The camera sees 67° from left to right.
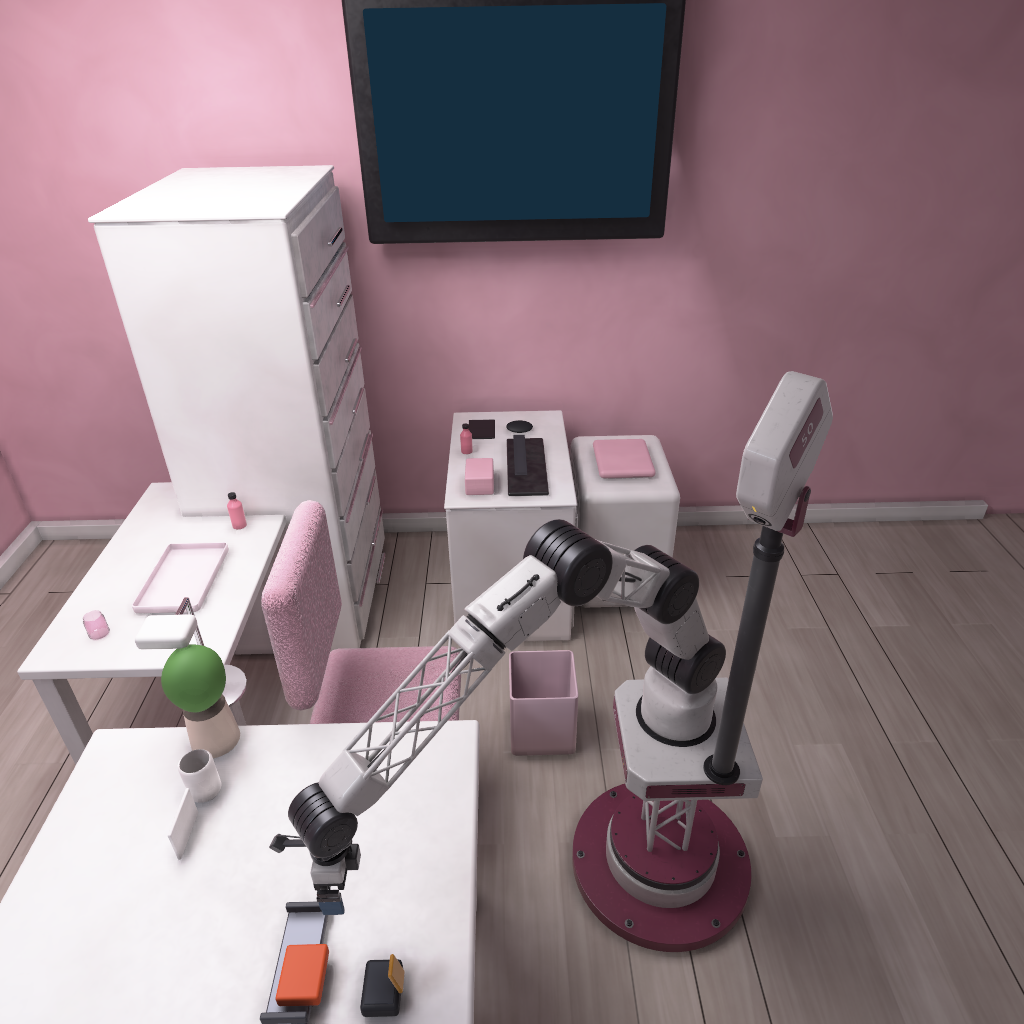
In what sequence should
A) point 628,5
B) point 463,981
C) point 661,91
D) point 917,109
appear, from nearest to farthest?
1. point 463,981
2. point 628,5
3. point 661,91
4. point 917,109

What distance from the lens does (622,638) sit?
10.924 ft

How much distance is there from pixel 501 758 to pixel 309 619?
1.144 metres

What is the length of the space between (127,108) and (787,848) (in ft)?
11.793

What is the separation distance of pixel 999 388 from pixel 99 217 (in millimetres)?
3846

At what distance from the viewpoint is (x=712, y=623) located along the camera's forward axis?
3.401 m

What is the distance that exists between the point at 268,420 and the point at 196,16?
60.02 inches

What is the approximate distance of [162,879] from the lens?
64.53 inches

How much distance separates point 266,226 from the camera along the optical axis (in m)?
2.300

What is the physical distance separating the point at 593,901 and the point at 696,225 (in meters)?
2.612

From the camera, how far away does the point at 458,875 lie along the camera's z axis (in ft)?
5.370

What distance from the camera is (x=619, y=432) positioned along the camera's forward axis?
3.770m

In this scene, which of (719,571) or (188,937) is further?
(719,571)

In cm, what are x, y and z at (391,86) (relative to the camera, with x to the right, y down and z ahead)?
(-43.0, -151.9, 273.2)

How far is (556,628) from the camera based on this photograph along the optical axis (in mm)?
3275

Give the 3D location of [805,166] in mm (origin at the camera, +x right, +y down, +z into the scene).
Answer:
(1193, -1404, 3109)

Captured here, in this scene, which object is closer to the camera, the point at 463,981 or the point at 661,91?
the point at 463,981

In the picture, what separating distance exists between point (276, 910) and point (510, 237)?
2497 mm

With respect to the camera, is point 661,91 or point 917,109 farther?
point 917,109

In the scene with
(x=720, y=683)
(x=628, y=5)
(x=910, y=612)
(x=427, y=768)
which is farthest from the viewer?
(x=910, y=612)

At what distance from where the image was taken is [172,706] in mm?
3044

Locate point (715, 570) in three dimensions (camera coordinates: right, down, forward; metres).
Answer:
(0.988, 0.284, 3.715)

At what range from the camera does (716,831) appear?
250.2cm
